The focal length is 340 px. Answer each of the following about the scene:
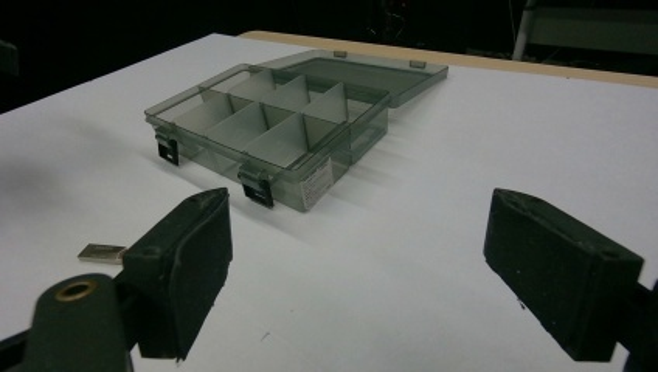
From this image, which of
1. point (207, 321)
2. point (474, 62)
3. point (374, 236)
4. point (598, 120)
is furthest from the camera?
point (474, 62)

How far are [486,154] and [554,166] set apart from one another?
0.161ft

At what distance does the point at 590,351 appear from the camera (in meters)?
0.068

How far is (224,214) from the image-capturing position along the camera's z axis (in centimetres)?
8.9

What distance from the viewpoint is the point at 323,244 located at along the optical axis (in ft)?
0.731

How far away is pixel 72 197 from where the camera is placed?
294 millimetres

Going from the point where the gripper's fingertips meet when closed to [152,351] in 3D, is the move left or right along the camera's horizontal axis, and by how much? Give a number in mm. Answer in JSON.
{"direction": "left", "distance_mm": 45}

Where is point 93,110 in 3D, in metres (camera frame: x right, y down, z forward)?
(-0.304, -0.099, 0.435)

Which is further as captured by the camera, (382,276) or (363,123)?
(363,123)

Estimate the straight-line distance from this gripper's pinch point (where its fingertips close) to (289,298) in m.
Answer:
0.104

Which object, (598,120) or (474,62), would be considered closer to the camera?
(598,120)

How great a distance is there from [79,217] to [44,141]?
0.183 meters

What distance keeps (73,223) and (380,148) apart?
260 millimetres

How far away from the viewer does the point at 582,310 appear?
0.067m

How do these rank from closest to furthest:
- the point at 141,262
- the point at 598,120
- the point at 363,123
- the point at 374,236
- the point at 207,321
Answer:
the point at 141,262 → the point at 207,321 → the point at 374,236 → the point at 363,123 → the point at 598,120

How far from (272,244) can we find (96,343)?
18.0 centimetres

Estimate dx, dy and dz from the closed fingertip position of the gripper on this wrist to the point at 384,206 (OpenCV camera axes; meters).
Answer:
(0.032, 0.006, 0.131)

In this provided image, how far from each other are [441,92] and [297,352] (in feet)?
1.010

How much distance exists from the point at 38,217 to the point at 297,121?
0.754ft

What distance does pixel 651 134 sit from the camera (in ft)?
0.900

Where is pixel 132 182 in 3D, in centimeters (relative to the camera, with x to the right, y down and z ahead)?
(-17.6, -0.4, 30.3)

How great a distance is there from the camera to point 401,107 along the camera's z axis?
351mm

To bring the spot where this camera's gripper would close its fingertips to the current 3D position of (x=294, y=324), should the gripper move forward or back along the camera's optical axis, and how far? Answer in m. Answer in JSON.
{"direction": "forward", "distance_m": 0.069}

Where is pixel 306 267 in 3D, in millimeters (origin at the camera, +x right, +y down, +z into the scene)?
(-13, 50, 210)

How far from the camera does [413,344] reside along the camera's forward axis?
0.546ft

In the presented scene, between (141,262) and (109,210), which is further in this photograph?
(109,210)

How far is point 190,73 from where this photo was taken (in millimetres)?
505
